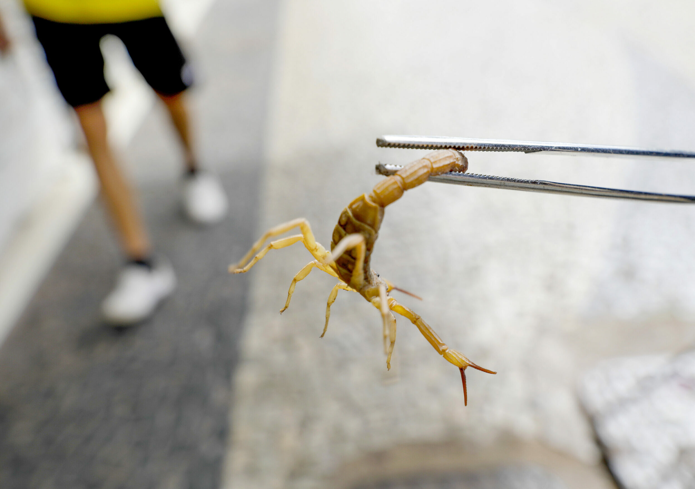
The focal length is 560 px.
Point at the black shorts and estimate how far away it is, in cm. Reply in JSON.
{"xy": [90, 61], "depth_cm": 131.7}
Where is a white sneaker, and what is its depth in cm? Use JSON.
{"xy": [138, 292], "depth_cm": 156.5}
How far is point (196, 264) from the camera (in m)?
1.734
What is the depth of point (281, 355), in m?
1.427
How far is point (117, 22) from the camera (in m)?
1.328
